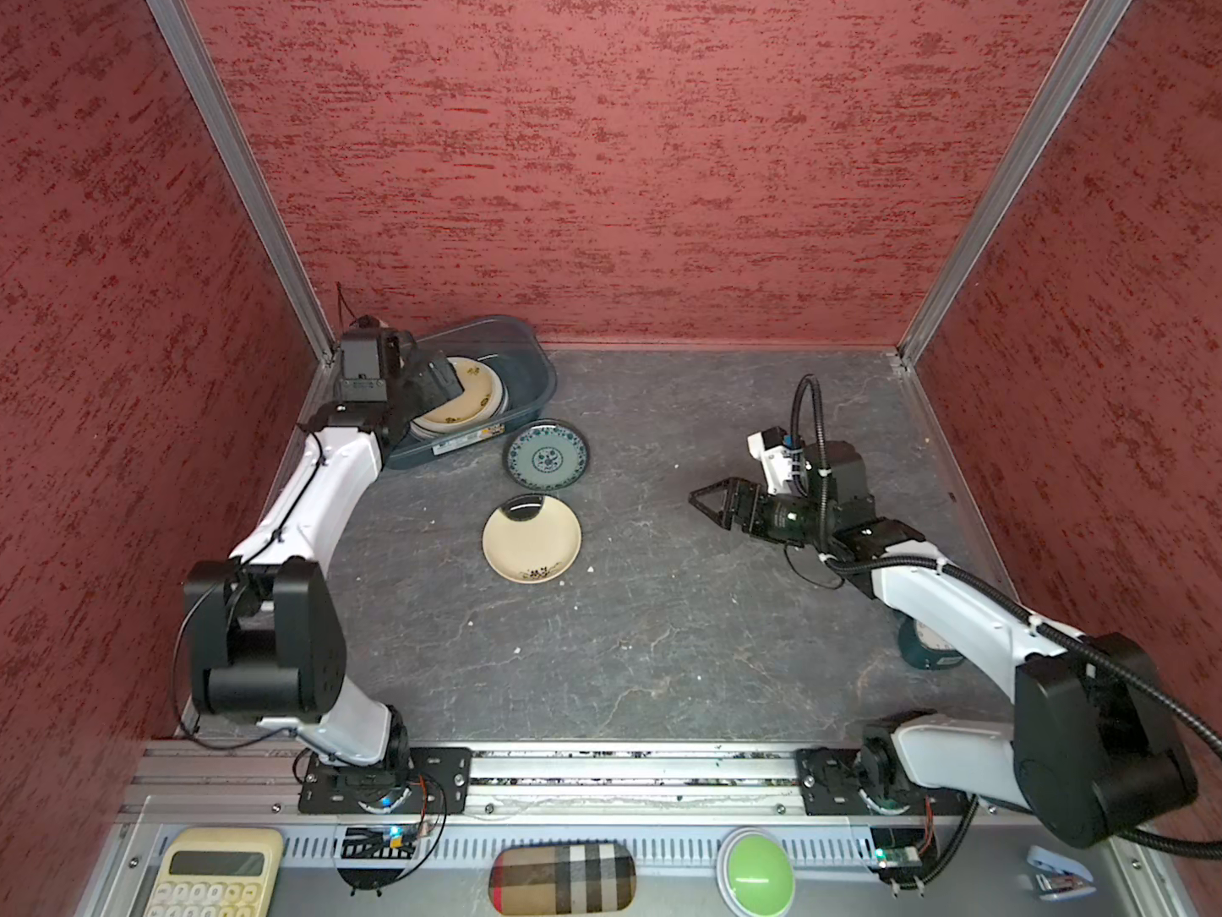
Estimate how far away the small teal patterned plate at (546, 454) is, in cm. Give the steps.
True size ≈ 15.1 cm
Endpoints: (508, 435), (584, 473)
Size in pixels = √((584 − 508)² + (473 − 435)²) = 85 px
Focal length ≈ 610 px
Distance from the camera = focal length × true size ÷ size in pixels = 610 × 15.1 ÷ 85 = 108.4 cm
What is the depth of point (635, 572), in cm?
93.7
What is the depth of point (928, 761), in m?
0.61
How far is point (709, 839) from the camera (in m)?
0.72
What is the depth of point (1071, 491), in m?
0.87
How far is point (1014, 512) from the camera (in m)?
0.99
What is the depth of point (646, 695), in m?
0.83
